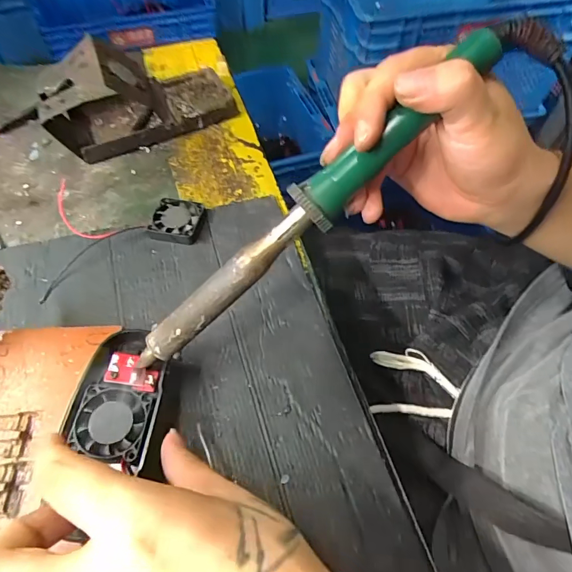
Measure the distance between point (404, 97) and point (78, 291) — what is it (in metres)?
0.272

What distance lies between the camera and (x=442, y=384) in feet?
1.161

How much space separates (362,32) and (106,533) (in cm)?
92.1

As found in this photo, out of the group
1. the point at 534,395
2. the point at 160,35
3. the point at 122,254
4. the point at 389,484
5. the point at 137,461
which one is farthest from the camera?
the point at 160,35

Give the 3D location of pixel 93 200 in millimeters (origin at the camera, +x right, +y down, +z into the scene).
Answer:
(-177, -79, 382)

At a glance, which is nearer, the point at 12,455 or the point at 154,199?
the point at 12,455

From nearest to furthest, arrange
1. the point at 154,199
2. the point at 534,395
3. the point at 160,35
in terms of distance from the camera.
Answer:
the point at 534,395
the point at 154,199
the point at 160,35

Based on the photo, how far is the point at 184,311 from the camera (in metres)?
0.240

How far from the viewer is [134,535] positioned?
14.9 cm

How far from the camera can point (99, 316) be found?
31.8 cm

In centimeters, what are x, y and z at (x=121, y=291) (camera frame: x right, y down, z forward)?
(-13.0, 0.4, 32.7)

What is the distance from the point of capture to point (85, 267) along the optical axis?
1.112 feet

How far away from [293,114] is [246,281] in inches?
44.31

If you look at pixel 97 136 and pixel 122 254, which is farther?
pixel 97 136

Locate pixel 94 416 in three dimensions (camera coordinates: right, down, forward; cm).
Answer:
(-11.2, 7.6, 24.2)

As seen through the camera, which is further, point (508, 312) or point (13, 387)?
point (508, 312)

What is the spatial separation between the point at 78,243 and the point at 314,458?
257mm

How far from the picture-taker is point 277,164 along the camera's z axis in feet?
3.245

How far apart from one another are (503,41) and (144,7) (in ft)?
5.878

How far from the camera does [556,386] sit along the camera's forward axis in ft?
0.971

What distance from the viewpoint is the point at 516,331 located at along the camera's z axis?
36.5cm

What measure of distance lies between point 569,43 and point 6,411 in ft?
4.006

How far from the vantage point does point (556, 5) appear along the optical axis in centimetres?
83.5
